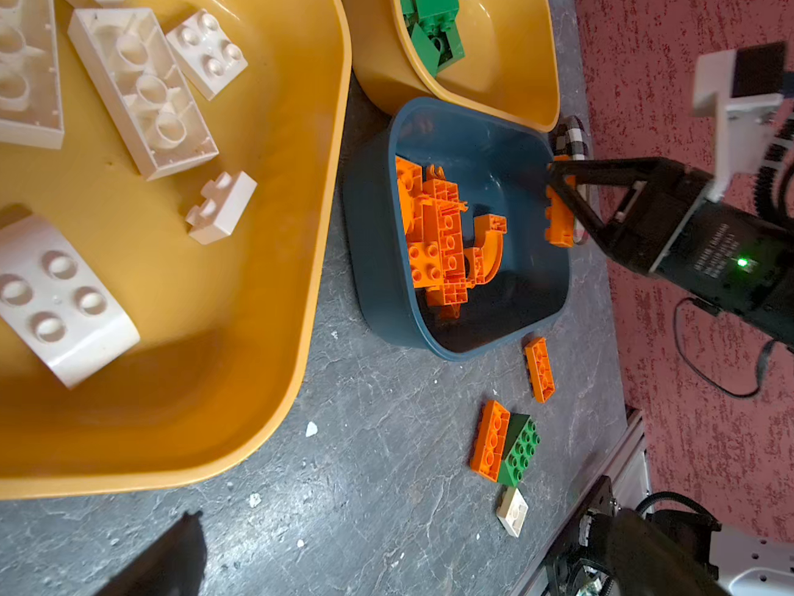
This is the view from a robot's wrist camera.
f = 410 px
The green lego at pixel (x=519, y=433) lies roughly 34 cm from the fingertips.
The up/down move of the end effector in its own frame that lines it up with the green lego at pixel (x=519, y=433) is 21 cm down.
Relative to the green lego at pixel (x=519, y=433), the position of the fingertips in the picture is lower.
